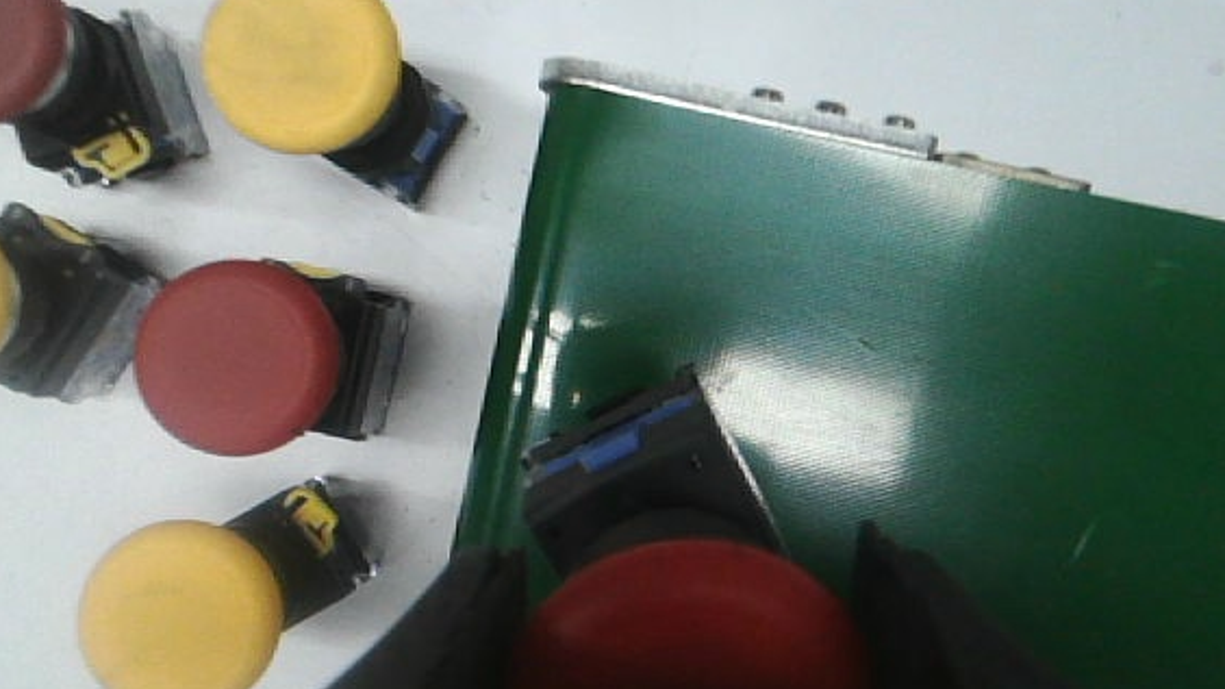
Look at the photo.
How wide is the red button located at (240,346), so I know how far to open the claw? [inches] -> 1.5 inches.
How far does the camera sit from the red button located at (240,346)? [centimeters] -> 20.5 centimeters.
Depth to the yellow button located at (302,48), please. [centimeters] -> 20.6 centimeters.
